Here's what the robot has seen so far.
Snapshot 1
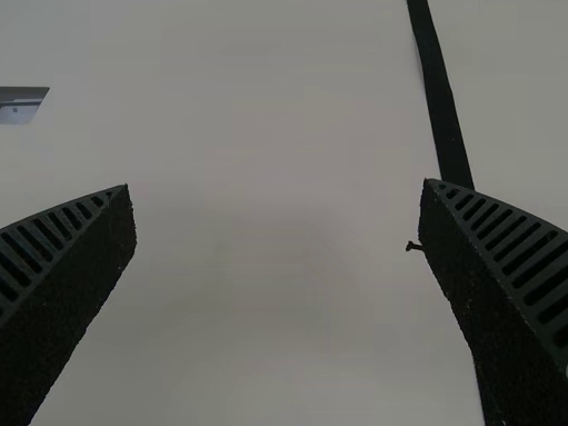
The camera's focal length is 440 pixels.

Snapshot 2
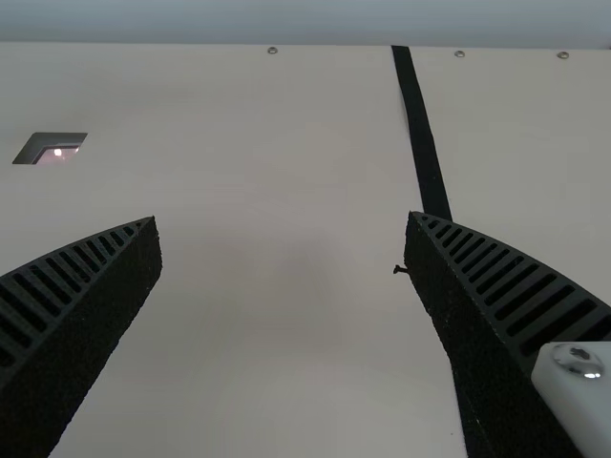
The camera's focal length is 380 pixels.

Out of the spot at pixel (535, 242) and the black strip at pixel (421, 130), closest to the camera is the spot at pixel (535, 242).
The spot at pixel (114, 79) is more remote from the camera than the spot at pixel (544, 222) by 0.145 m.
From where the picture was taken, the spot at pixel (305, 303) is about 0.287 m away.
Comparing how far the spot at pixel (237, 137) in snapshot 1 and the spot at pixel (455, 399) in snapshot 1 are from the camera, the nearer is the spot at pixel (455, 399) in snapshot 1.
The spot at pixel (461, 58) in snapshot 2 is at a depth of 0.500 m.
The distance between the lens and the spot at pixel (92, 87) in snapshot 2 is 0.469 m.
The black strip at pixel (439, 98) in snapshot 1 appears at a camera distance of 0.387 m.
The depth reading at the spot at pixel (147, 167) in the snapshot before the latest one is 0.356 m.
